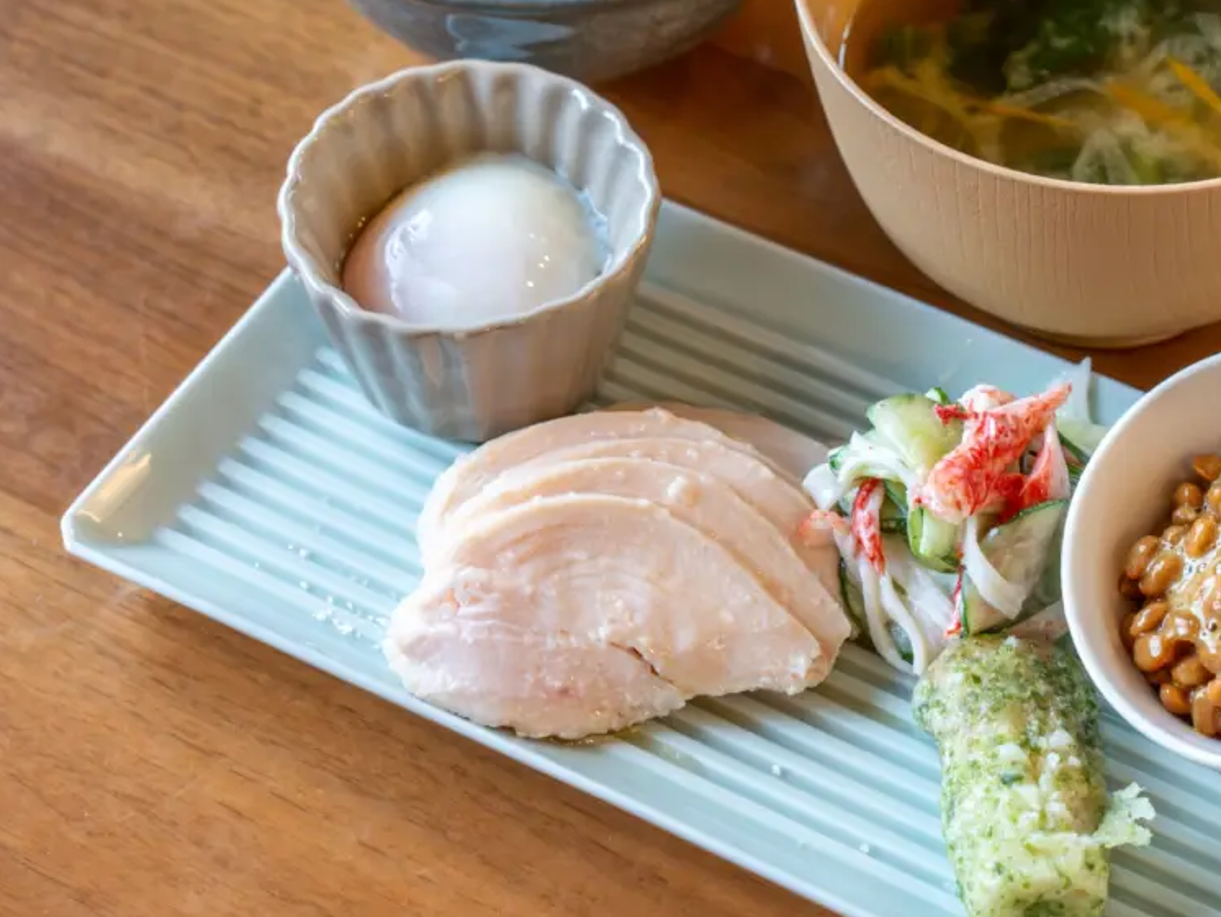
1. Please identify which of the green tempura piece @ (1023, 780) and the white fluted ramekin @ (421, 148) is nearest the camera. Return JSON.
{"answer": "green tempura piece"}
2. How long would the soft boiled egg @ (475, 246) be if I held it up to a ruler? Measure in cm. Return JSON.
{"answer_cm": 5.1}
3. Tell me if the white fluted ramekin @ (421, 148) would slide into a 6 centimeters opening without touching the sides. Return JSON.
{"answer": false}
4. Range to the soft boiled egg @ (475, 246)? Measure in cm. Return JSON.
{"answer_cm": 52.0}
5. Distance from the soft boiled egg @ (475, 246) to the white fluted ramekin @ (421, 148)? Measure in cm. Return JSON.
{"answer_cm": 2.9}
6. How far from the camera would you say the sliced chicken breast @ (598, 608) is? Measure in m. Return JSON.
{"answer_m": 0.487}
